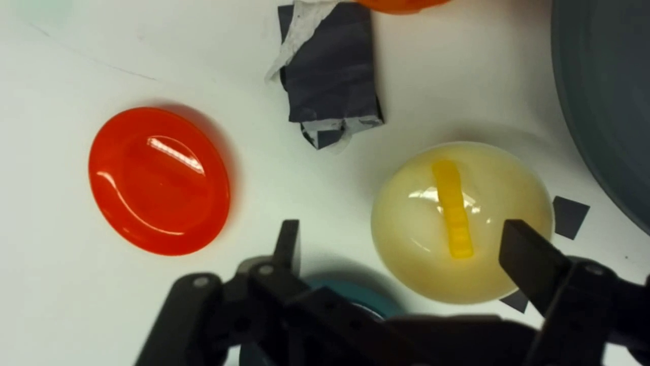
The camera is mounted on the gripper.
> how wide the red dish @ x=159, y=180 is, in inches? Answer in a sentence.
In reality, the red dish @ x=159, y=180 is 3.8 in wide.
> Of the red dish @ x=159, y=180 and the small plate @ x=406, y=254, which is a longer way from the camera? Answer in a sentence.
Comparing how far the red dish @ x=159, y=180 and the small plate @ x=406, y=254 are from the camera, the farther is the red dish.
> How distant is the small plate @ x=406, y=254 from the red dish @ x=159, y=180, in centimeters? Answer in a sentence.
The real-world distance between the red dish @ x=159, y=180 and the small plate @ x=406, y=254 is approximately 16.0 cm.
